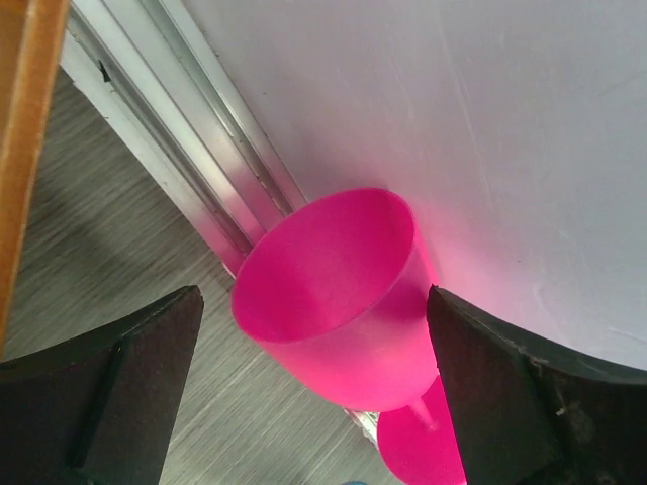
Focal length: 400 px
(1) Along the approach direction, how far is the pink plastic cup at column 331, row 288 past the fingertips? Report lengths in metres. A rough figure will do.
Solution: 0.02
